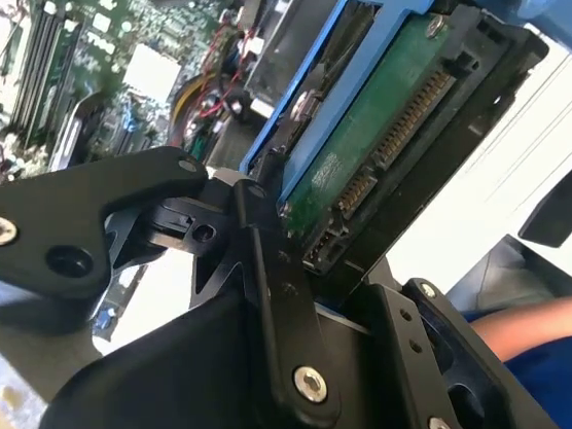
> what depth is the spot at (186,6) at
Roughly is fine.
38 centimetres
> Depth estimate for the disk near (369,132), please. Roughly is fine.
10 centimetres
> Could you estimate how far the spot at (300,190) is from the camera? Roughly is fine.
13 centimetres
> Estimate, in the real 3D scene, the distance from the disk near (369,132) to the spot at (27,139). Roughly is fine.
46 centimetres
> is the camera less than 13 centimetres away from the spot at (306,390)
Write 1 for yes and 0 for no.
1
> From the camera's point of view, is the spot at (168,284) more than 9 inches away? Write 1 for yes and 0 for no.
1
